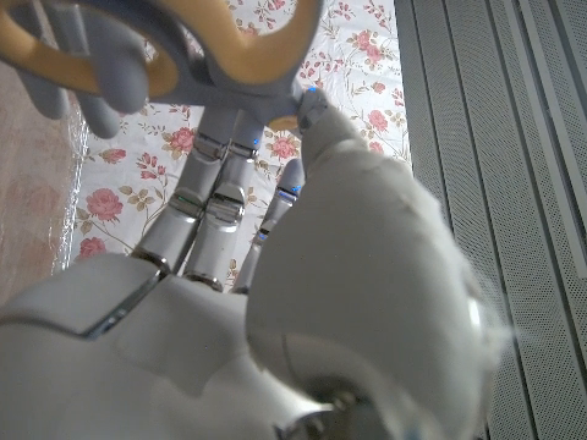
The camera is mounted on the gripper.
Question: Find the depth of the spot at pixel 402,55.
a: 1.90 meters
b: 1.32 meters
Answer: a

Question: So how far away from us is the spot at pixel 11,126 in this picture?
a: 0.52 meters
b: 0.34 meters
Answer: b

Question: What depth would a depth sensor at the camera report for the spot at pixel 552,117?
a: 1.17 meters
b: 2.16 meters
c: 0.63 meters
Answer: a

